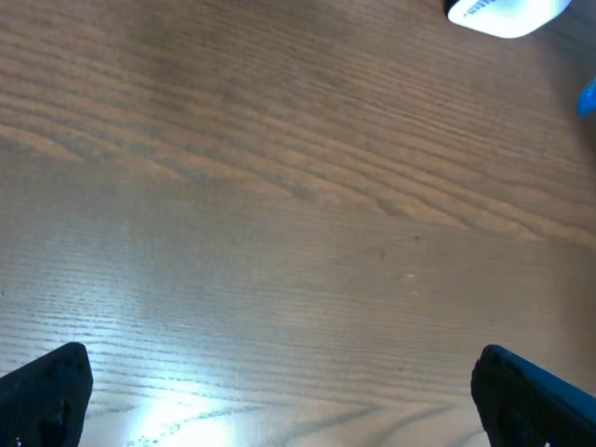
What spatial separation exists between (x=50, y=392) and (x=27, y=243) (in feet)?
0.81

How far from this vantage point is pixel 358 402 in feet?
1.23

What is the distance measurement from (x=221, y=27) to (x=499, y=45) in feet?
0.88

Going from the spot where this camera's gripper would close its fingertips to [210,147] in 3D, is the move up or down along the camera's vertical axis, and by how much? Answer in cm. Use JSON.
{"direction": "up", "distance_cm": 9.4}

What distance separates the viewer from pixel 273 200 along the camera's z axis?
334 mm

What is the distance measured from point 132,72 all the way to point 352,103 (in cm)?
17.8

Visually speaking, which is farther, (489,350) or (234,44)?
(234,44)

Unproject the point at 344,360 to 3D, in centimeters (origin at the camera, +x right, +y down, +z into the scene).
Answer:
(4.2, 12.5, 36.8)

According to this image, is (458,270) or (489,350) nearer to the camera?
(489,350)

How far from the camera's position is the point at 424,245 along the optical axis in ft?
1.26

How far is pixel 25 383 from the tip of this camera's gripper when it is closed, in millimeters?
51

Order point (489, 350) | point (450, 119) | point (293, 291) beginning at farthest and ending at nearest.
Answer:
point (450, 119)
point (293, 291)
point (489, 350)

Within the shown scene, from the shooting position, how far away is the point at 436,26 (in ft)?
1.21

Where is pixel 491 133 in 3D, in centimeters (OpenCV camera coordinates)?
(18.7, -8.8, 39.9)

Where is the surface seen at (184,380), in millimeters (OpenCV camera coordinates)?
(-92, 127, 322)

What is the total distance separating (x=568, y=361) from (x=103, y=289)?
487 mm

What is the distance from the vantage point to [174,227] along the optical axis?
0.31 meters

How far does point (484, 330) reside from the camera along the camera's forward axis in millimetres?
417

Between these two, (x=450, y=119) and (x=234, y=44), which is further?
(x=450, y=119)

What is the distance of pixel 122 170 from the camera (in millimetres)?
294

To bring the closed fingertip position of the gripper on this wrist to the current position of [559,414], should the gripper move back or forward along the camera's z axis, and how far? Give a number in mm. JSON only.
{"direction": "back", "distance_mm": 26}

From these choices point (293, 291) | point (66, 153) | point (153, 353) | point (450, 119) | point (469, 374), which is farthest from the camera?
point (469, 374)

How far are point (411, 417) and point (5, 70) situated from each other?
44.8cm

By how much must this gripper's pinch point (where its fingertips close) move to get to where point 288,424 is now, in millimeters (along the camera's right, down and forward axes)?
(-3, 143, 260)

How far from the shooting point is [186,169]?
0.31m

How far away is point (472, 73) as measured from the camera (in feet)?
1.27

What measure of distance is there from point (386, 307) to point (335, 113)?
18.1 centimetres
